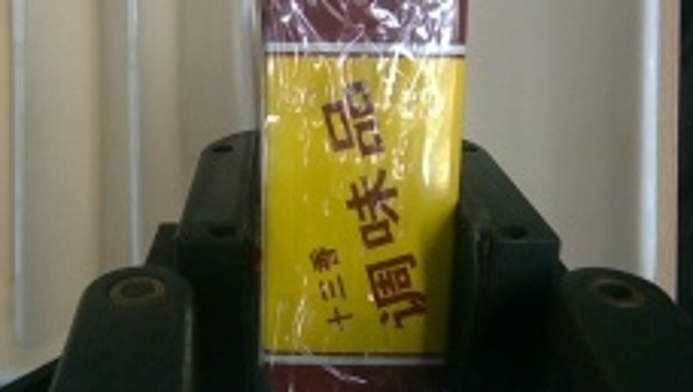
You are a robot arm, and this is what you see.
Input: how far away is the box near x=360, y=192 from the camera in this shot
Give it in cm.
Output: 7.7
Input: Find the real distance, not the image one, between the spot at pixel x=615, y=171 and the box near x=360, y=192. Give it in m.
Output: 0.070
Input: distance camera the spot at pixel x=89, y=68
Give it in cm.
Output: 17.3
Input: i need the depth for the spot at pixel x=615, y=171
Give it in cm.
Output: 12.8
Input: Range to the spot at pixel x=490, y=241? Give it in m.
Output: 0.073
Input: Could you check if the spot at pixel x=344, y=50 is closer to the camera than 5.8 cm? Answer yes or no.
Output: no
